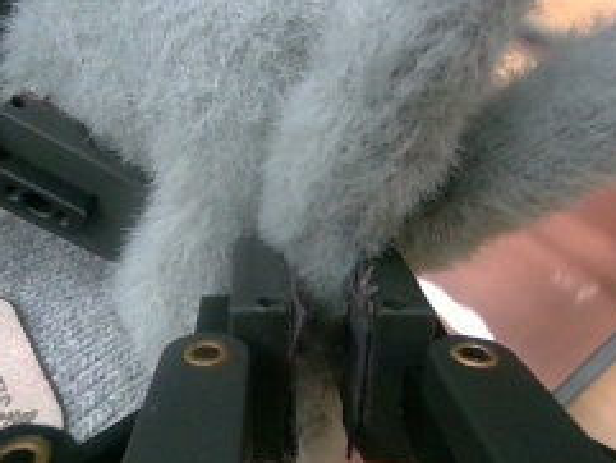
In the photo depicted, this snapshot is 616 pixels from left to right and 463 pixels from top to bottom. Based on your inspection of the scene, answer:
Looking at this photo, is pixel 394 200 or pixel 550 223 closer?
pixel 394 200

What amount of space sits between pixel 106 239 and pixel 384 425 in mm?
70

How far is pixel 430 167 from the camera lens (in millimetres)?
89

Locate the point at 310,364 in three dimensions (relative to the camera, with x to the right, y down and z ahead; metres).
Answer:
(0.000, 0.023, 0.095)

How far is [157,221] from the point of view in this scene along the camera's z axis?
10.9 centimetres

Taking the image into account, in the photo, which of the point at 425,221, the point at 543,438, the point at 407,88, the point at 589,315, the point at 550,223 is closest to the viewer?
the point at 543,438

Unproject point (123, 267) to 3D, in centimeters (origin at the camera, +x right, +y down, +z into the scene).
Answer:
(-3.9, 0.7, 11.3)

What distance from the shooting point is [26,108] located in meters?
0.101

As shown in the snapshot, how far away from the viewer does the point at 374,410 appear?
0.262 ft

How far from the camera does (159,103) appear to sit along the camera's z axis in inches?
4.25

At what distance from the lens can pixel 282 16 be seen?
0.099m

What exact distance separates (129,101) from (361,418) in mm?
74

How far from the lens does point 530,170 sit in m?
0.090

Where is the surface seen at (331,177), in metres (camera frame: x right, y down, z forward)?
(0.003, -0.008, 0.084)

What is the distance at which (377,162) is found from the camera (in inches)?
3.30

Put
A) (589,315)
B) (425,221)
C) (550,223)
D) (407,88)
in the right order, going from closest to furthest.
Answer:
(407,88), (425,221), (589,315), (550,223)

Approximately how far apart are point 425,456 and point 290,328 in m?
0.024

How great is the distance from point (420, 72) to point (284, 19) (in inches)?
1.30

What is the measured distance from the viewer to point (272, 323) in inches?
2.92

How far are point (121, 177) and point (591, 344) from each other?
0.730ft

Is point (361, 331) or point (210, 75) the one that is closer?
point (361, 331)

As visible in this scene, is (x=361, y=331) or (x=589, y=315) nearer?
(x=361, y=331)
